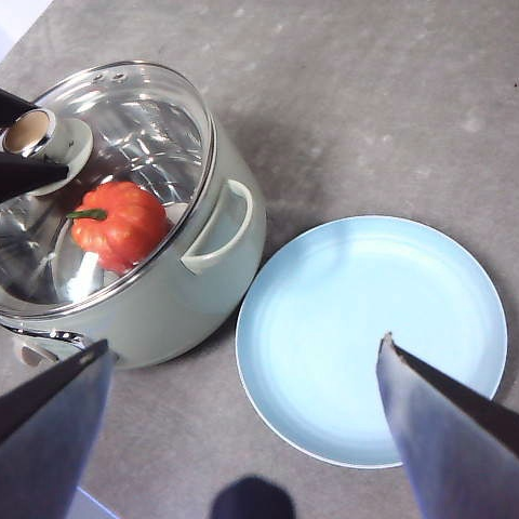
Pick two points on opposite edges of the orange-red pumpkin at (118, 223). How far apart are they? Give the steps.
True size: about 6.7 cm
Endpoints: (93, 251), (147, 192)
Apparent size = sqrt((147 - 93)^2 + (251 - 192)^2) = 80 px
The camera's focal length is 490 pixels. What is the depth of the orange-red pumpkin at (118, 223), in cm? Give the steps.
Depth = focal length * true size / apparent size = 490 * 6.7 / 80 = 41.0 cm
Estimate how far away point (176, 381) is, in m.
0.432
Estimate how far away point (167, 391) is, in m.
0.430
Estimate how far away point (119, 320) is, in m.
0.349
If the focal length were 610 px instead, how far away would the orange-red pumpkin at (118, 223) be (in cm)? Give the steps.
Depth = focal length * true size / apparent size = 610 * 6.7 / 80 = 51.1 cm
